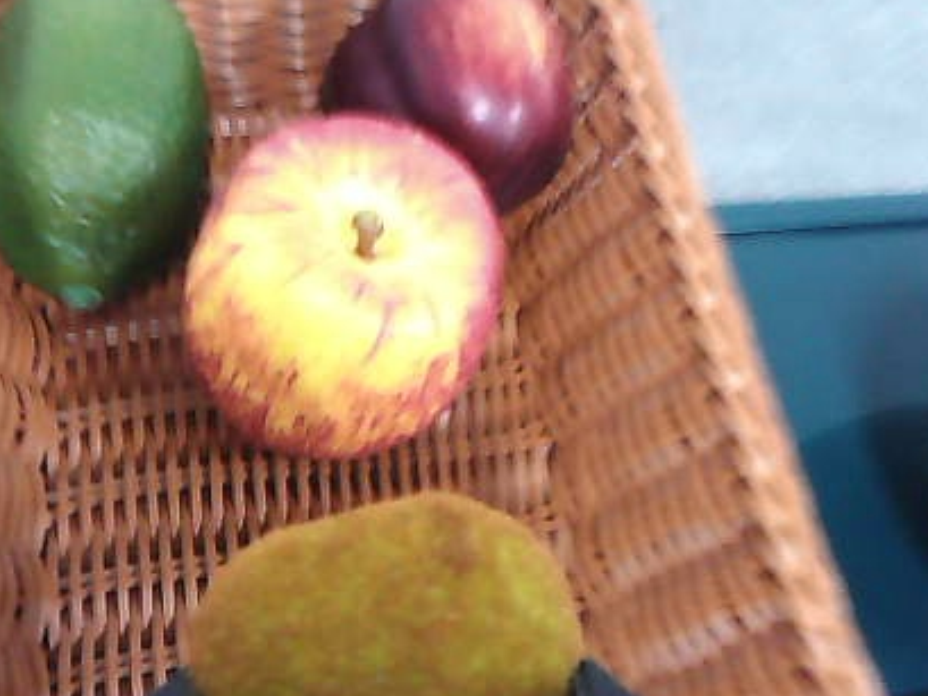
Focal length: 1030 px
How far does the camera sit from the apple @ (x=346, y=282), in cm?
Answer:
Looks like 20.6 cm.
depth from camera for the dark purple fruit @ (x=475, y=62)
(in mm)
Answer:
Its depth is about 240 mm.
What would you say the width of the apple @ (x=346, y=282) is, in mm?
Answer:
Around 65 mm across.
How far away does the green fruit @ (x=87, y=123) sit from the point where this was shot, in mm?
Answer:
Around 229 mm.
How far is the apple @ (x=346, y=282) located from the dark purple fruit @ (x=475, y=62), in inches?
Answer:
Around 2.8 in, point to point.
